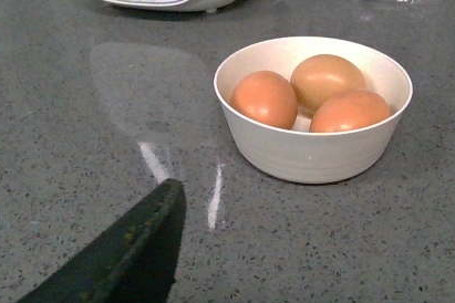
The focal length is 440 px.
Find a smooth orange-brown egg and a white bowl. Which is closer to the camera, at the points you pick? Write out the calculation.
Smooth orange-brown egg: at (323, 76), depth ≈ 28.1 cm
White bowl: at (296, 155), depth ≈ 22.8 cm
Compare the depths: 22.8 < 28.1
Closer to the camera: white bowl
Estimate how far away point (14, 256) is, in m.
0.207
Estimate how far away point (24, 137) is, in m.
0.286
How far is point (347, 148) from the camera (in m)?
0.225
